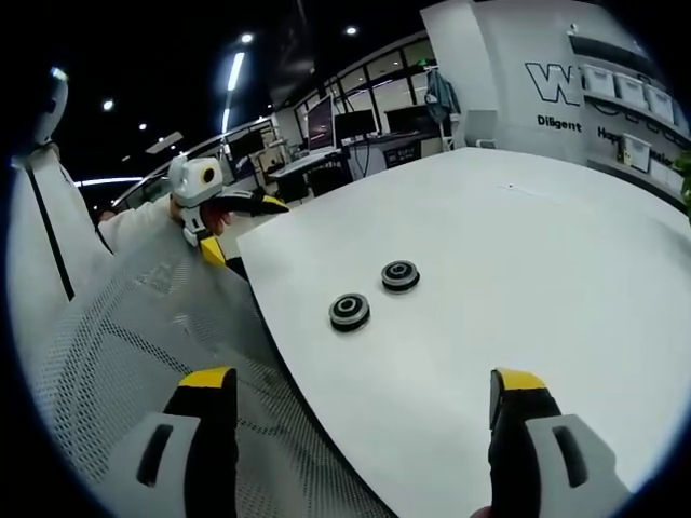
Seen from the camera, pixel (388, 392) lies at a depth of 16.5 cm.
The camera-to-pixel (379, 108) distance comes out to 346.8 cm.
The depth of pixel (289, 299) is 30.4 cm.
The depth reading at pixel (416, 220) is 40.6 cm.
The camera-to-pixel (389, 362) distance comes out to 19.0 cm.
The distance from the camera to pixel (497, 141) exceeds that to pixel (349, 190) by 102.7 cm.
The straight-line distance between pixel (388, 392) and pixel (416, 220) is 31.6 cm.
